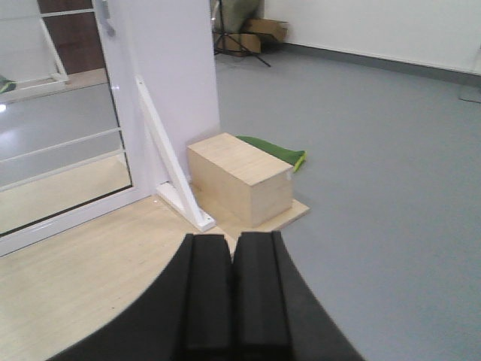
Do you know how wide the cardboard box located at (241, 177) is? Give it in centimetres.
Roughly 29.5cm

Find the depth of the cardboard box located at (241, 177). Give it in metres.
Roughly 1.463m

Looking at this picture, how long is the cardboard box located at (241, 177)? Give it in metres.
Roughly 0.533m

